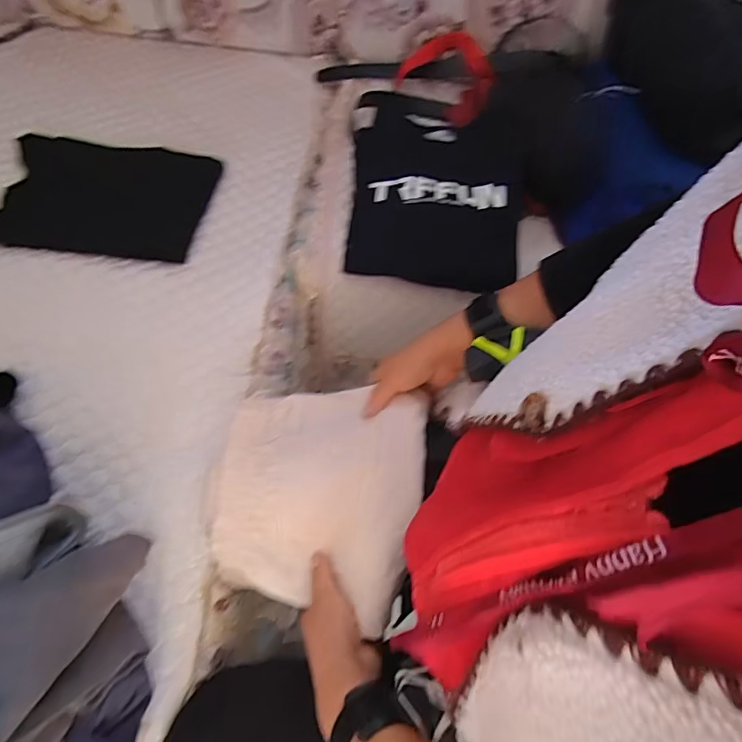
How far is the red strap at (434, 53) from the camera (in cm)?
90.2
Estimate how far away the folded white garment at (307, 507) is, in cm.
49.1
